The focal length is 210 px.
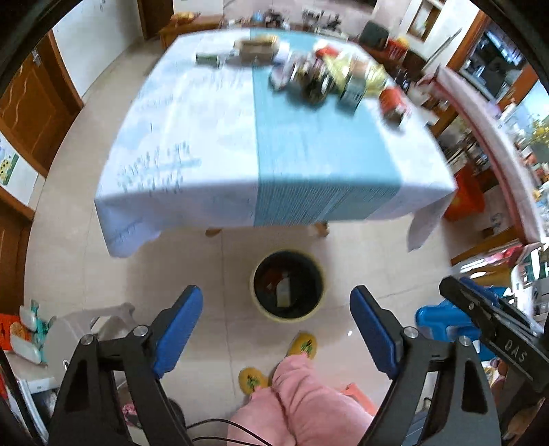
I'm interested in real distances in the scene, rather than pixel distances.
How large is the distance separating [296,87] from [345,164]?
6.87 inches

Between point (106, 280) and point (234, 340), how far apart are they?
671 millimetres

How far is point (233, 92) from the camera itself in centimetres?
31.6

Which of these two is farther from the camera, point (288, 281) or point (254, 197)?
point (288, 281)

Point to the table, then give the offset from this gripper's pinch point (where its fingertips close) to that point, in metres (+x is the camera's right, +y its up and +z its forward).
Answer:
[178, 144], offset (-0.136, 0.161, 0.134)

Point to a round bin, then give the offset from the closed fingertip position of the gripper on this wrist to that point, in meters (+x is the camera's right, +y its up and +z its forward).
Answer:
(261, 307), offset (-0.036, -0.185, 0.461)

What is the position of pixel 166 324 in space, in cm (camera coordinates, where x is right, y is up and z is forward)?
(-4.8, -4.1, 8.0)

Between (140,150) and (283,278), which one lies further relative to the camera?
(283,278)

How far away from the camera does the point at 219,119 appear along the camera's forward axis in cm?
28.7

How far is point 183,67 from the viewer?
1.129 feet

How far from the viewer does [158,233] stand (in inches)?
14.31

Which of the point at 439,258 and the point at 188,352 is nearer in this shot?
the point at 188,352

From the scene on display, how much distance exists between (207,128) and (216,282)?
0.674 m

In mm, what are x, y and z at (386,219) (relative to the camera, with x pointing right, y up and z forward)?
(248, 29, 421)

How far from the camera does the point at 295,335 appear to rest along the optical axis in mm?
793

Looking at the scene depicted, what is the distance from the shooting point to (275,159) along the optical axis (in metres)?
0.271

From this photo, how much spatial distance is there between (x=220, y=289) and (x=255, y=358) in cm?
32.1

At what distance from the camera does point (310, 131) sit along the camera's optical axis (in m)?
0.298

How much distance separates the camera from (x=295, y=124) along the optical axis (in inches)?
11.81
